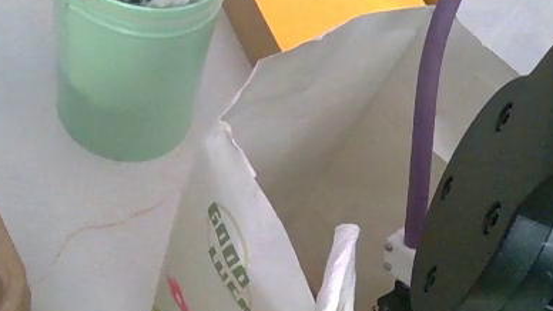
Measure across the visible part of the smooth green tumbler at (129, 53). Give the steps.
Real span ≈ 9.3 cm
Edges: (56, 34), (200, 72)
Apparent span = √((200 - 56)² + (72 - 34)²) = 149 px
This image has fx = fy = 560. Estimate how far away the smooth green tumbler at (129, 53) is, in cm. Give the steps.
Depth = focal length · real span / apparent span = 560 · 9.3 / 149 = 35.0 cm
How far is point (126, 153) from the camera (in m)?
0.430
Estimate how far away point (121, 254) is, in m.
0.405
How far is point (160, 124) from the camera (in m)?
0.412
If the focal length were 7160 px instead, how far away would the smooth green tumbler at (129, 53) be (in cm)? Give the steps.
Depth = focal length · real span / apparent span = 7160 · 9.3 / 149 = 446.9 cm
